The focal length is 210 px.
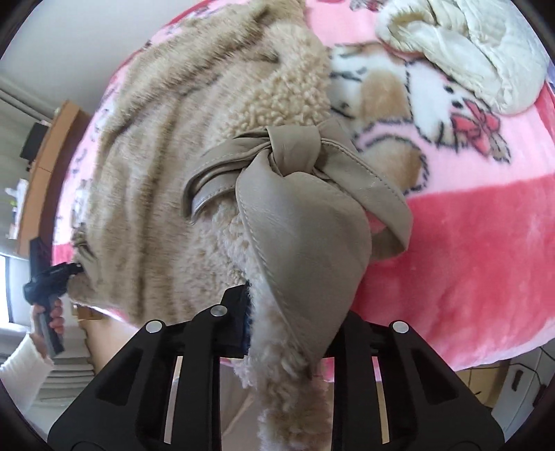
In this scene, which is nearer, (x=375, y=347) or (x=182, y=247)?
(x=375, y=347)

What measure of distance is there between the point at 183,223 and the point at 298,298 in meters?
0.164

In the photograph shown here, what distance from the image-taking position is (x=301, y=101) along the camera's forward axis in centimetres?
14.4

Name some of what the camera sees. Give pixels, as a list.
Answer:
- tan leather bow (295, 167)
- cream garment (461, 52)

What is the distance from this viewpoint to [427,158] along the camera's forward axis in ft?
0.520

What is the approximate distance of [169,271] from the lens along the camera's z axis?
205 mm

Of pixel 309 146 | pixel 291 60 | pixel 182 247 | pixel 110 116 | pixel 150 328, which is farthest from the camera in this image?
pixel 110 116

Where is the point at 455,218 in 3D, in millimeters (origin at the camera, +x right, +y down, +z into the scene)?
(156, 0, 138)

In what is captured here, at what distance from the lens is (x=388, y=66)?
0.587 feet

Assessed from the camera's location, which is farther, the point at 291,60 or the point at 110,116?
the point at 110,116

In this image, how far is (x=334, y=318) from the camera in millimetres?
77

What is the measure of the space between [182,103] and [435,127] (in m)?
0.328

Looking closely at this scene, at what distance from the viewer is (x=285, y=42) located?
17.7 centimetres

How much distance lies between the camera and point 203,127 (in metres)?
0.212

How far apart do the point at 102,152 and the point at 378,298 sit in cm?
57.0

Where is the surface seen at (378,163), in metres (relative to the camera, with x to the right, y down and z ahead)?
(0.090, -0.049, 0.168)

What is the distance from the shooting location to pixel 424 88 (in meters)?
0.169

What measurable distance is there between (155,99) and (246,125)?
28.1 centimetres
